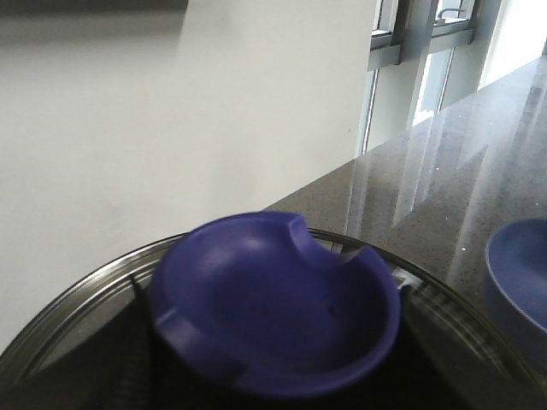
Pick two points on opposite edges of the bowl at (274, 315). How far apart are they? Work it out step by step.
Physical span ≈ 6.0 cm
Edge pixels: (150, 304), (399, 304)
Span in the image = 399 − 150 = 249 px
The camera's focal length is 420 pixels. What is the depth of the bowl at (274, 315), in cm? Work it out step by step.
Depth = focal length × physical span ÷ span in the image = 420 × 6.0 ÷ 249 = 10.1 cm
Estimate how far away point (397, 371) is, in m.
0.108
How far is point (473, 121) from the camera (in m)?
0.995
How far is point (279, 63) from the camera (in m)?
0.538
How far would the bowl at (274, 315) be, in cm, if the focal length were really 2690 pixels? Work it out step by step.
Depth = focal length × physical span ÷ span in the image = 2690 × 6.0 ÷ 249 = 64.8 cm
